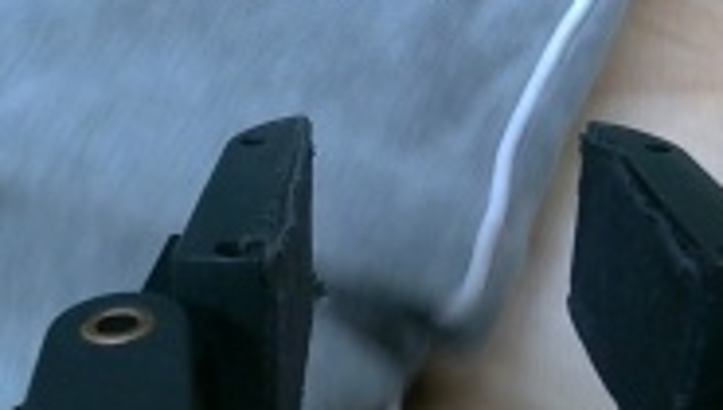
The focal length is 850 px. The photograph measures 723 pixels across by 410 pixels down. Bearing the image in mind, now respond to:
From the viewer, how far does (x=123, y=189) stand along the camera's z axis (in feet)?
0.487

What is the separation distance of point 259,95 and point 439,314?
0.051 metres

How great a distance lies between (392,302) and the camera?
12.4cm

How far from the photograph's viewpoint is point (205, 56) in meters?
0.155

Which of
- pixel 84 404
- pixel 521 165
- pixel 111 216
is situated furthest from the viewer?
pixel 111 216

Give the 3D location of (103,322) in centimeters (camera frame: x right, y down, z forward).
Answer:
(-2.2, 1.0, 7.3)

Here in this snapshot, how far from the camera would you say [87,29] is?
16.2cm

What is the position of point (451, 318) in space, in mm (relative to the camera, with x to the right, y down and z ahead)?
(13, 16, 124)

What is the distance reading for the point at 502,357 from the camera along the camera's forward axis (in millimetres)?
141

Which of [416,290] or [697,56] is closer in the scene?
[416,290]

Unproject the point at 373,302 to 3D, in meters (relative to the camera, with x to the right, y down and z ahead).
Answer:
(0.002, 0.014, 0.124)

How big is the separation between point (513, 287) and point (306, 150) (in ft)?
0.194

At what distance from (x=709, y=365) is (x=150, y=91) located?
11.2 cm

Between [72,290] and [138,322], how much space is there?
0.078 metres

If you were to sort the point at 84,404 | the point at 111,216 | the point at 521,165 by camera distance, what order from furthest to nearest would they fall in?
the point at 111,216 → the point at 521,165 → the point at 84,404

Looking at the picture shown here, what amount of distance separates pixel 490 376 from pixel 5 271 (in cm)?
8.5

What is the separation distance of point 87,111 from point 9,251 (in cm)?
2.9

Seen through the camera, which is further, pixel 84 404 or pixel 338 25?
pixel 338 25

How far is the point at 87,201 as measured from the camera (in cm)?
14.9

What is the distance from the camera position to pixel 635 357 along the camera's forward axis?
0.083 m

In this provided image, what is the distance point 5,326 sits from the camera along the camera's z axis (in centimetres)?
14.4

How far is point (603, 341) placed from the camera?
9.1cm

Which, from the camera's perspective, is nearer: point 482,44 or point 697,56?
point 482,44
